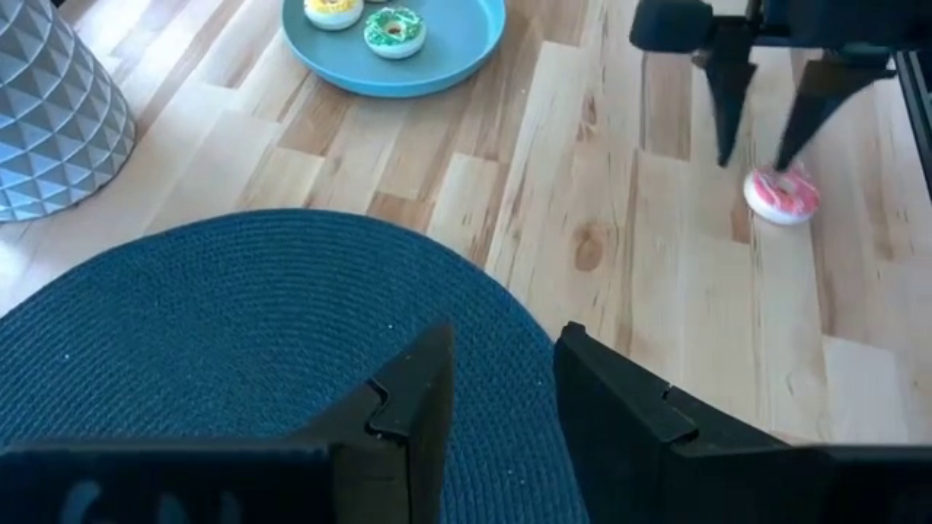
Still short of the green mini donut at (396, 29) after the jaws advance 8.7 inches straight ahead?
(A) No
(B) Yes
(B) Yes

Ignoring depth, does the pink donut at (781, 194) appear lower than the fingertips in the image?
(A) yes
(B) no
(B) no

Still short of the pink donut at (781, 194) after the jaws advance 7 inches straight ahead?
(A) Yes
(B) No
(A) Yes

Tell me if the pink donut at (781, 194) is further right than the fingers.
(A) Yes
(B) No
(A) Yes

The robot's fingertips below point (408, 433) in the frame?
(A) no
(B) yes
(A) no

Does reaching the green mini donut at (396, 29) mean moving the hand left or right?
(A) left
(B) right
(A) left

